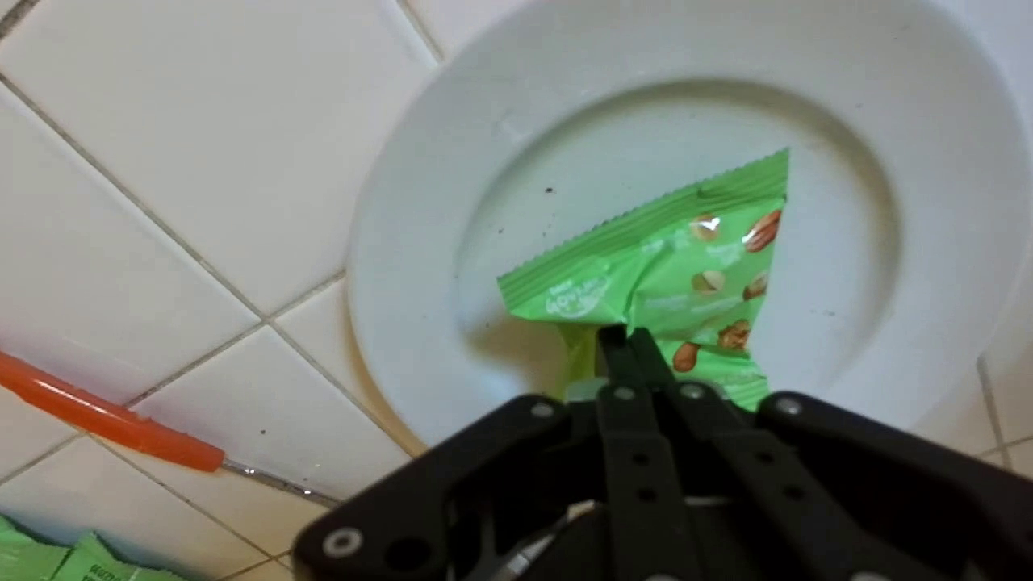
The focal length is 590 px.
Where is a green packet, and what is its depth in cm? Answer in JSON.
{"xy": [662, 271], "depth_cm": 15.9}
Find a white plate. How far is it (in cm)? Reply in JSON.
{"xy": [615, 98], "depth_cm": 16.5}
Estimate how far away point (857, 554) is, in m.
0.074
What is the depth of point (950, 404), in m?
0.246
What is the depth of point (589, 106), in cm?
16.5
